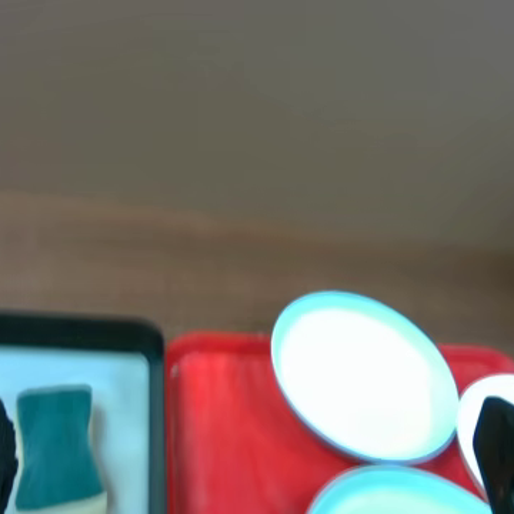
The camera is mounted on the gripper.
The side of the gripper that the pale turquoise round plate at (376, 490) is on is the right.
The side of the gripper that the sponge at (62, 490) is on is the left.
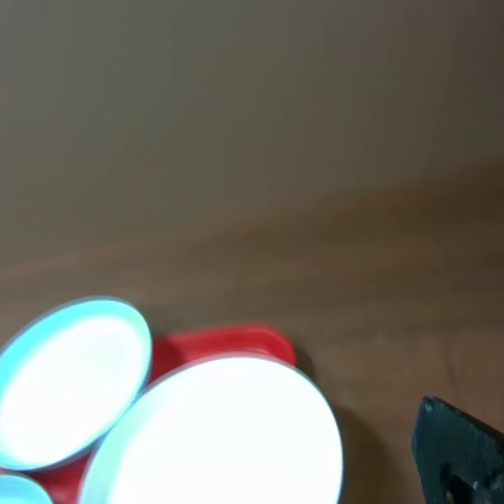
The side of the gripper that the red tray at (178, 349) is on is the left.
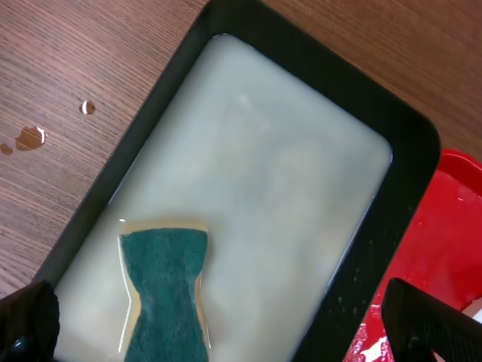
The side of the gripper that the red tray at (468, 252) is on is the right.
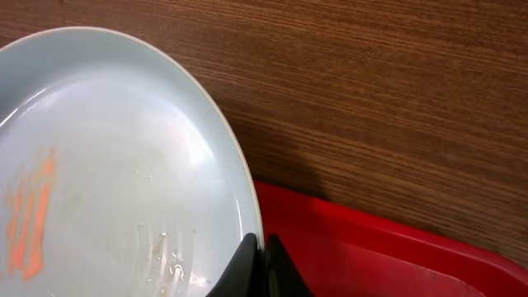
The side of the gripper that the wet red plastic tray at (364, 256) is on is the right.
